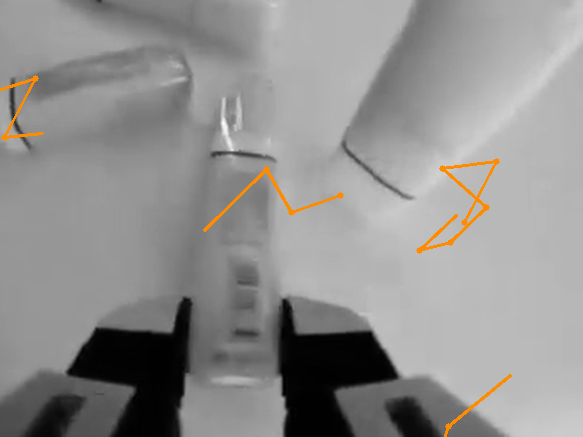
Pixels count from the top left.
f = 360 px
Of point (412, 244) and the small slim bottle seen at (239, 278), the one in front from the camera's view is the small slim bottle seen at (239, 278).
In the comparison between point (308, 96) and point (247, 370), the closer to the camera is point (247, 370).
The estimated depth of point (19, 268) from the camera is 110 mm.
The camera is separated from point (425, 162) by 118 mm.
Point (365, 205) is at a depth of 164 mm.
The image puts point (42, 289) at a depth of 111 mm.
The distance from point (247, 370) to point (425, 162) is 90 mm.
